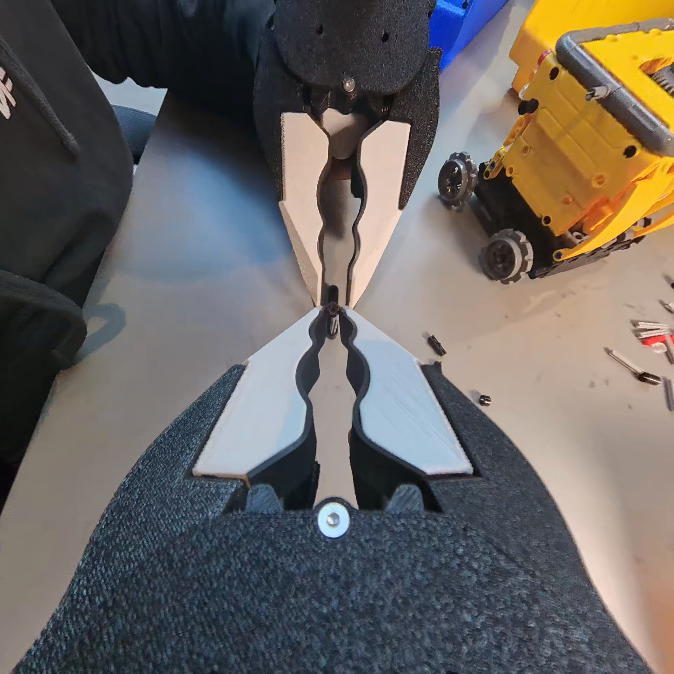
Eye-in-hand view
The surface at (164, 45) further away than the surface at (210, 497)?
Answer:
Yep.
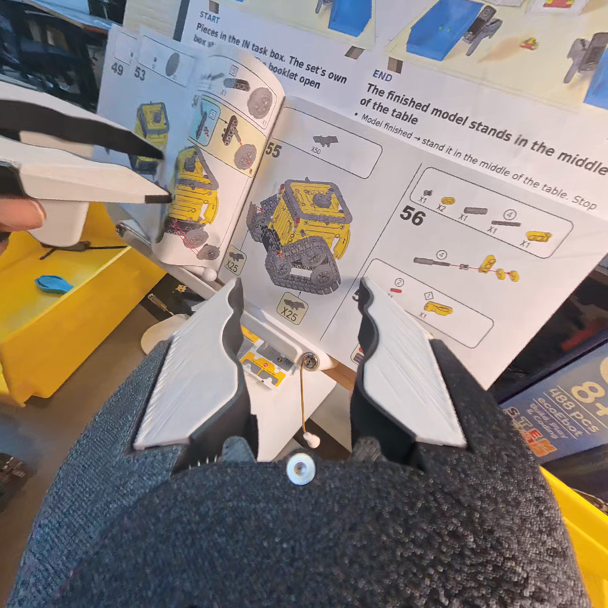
The surface at (607, 496) further away than the surface at (219, 65)?
Answer:
Yep.
